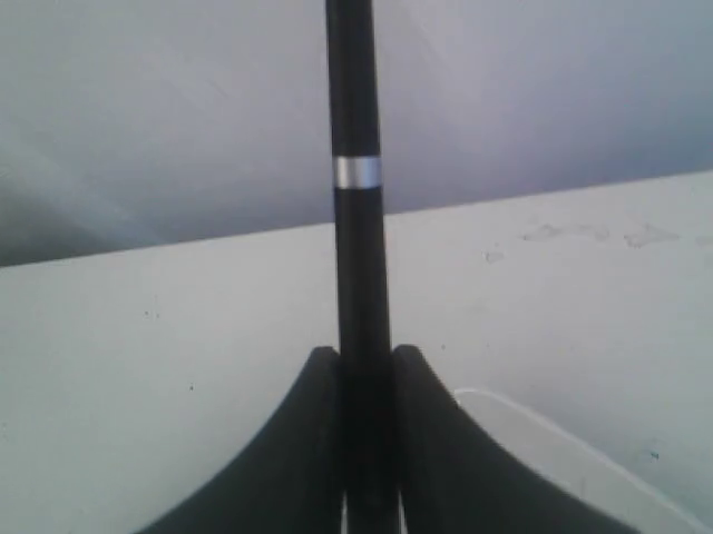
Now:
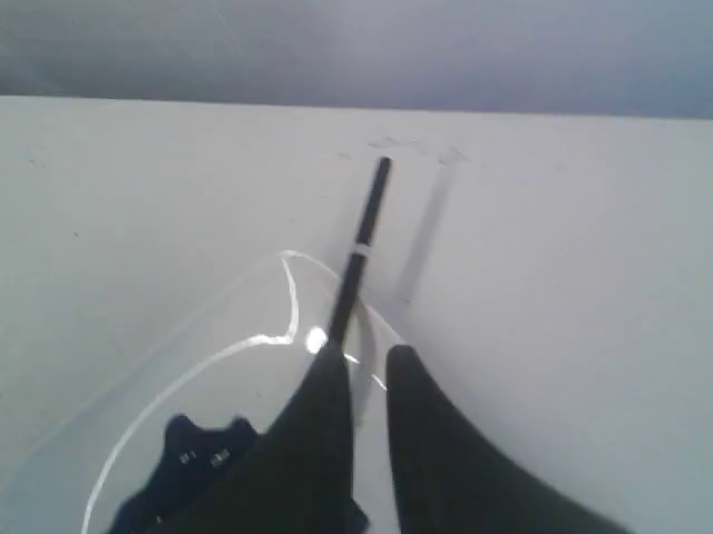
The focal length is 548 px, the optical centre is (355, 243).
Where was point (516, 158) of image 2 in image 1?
out of view
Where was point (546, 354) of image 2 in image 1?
out of view
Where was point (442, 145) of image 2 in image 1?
[627, 223]
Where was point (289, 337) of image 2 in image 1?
hidden
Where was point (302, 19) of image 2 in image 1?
[414, 120]
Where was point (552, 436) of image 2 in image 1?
out of view
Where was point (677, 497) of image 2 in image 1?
out of view
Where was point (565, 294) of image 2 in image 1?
out of view
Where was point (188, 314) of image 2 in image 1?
hidden
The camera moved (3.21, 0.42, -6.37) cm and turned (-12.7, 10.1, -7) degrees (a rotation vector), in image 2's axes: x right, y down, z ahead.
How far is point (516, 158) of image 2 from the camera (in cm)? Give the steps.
Match in image 1: out of view, so can't triangulate
Depth by eye ≈ 31.4 cm
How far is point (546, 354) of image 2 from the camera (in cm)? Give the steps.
Match in image 1: out of view, so can't triangulate
Depth by eye ≈ 25.6 cm
